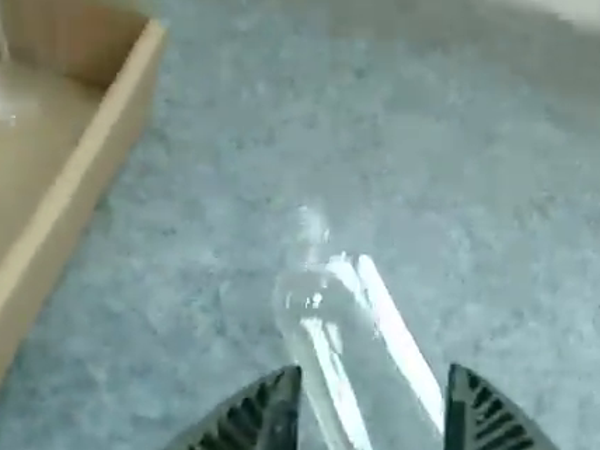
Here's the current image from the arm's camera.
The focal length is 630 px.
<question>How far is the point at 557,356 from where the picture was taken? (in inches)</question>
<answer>I'd say 9.5in.</answer>
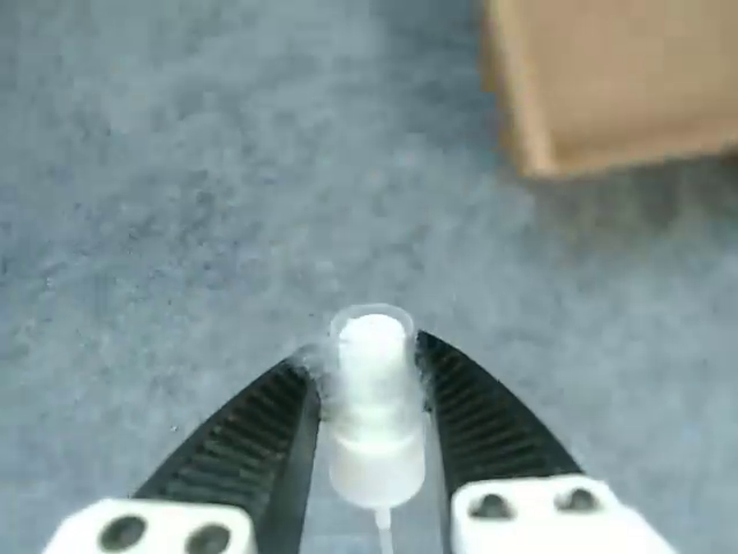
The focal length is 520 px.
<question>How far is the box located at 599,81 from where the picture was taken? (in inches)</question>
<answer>I'd say 6.7in.</answer>
